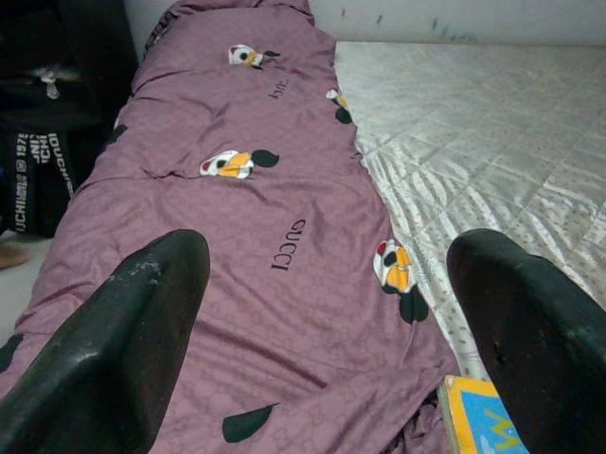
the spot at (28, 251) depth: 1072 millimetres
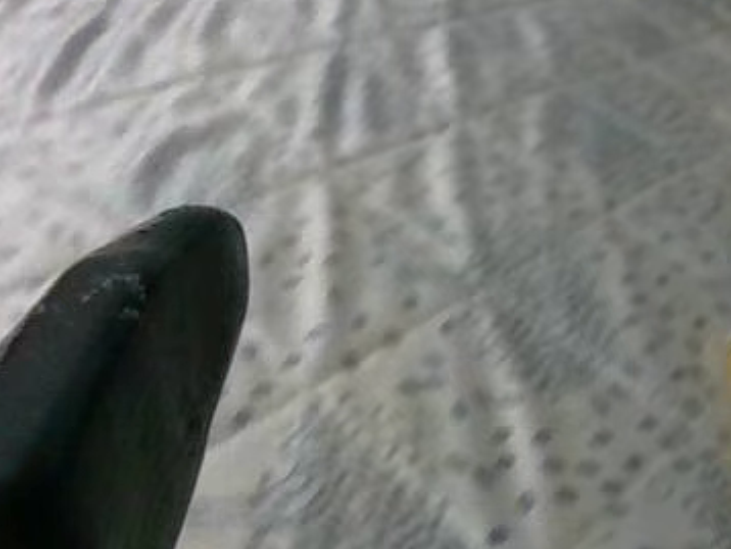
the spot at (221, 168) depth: 396 millimetres
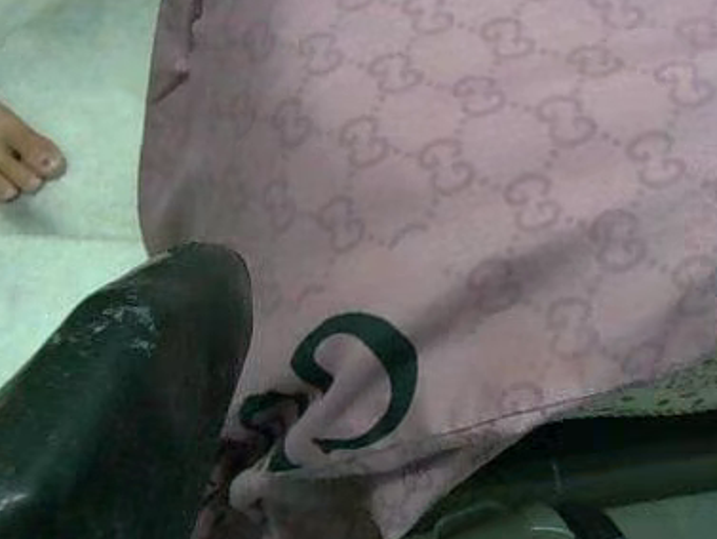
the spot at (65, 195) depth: 756 millimetres
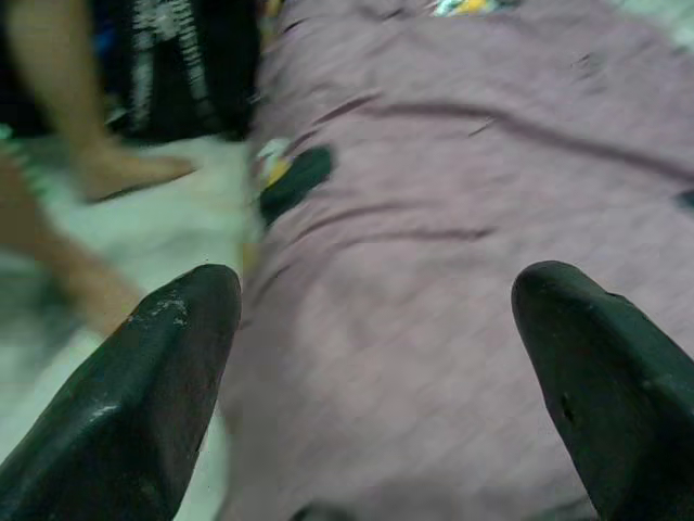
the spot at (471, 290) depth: 300 millimetres
